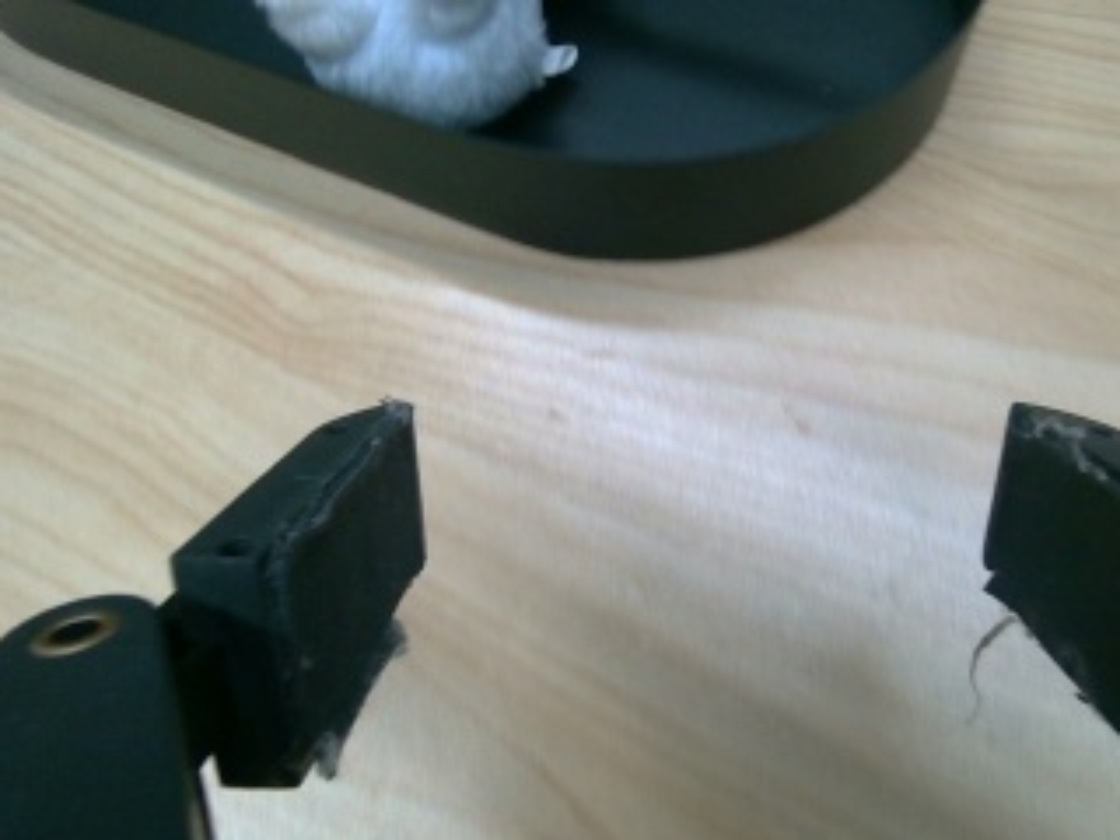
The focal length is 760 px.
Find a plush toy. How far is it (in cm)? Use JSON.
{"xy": [435, 61], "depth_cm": 15.2}
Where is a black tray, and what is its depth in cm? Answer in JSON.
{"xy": [740, 110], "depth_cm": 18.0}
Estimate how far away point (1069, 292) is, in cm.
15.5
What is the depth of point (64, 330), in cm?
16.3
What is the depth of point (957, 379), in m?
0.147
